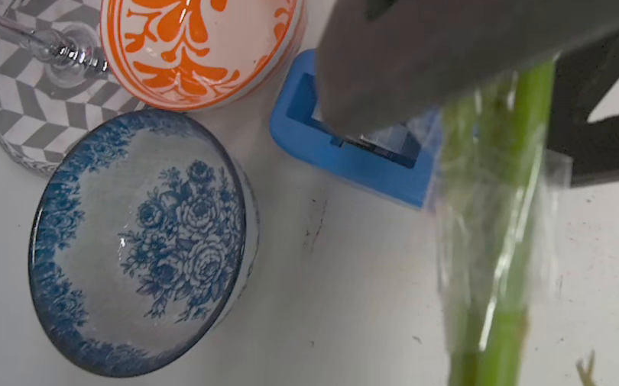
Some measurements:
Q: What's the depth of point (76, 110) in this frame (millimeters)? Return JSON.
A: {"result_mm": 373}
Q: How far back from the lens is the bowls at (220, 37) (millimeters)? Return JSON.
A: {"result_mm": 316}
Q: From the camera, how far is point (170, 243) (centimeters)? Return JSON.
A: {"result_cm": 32.7}
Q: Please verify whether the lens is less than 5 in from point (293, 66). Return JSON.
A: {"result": false}
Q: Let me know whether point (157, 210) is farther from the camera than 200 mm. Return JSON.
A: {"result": true}
